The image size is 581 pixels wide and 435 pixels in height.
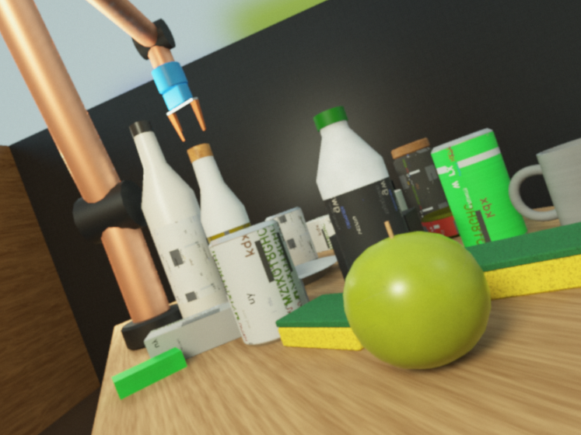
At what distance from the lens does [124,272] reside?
625mm

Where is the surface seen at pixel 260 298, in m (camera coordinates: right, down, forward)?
(-0.028, 0.075, 0.409)

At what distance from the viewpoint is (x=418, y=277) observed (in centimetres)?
22.8

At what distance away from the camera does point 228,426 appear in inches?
10.80

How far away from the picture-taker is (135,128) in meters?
0.621

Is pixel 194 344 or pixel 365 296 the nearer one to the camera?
pixel 365 296

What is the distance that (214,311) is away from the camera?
19.28 inches

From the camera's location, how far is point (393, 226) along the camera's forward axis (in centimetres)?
38.6

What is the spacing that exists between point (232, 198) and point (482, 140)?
0.992 ft

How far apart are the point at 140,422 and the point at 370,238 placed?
9.25 inches

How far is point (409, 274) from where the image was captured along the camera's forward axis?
23.0 centimetres

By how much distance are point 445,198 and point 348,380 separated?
48.4 centimetres

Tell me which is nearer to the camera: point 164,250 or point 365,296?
point 365,296

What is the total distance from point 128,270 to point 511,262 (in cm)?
49.9

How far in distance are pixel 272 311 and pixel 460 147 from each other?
0.832ft

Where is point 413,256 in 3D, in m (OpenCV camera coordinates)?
(0.065, 0.021, 0.236)

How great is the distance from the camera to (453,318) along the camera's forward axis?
22.4cm

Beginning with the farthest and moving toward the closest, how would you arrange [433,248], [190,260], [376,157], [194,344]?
[190,260], [194,344], [376,157], [433,248]

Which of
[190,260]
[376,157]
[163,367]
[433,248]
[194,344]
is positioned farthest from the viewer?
[190,260]

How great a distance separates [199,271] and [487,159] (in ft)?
1.258

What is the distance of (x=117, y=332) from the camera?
0.868 metres

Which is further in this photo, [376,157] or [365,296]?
[376,157]

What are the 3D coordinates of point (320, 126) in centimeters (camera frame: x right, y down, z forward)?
(2.7, -8.3, 40.4)
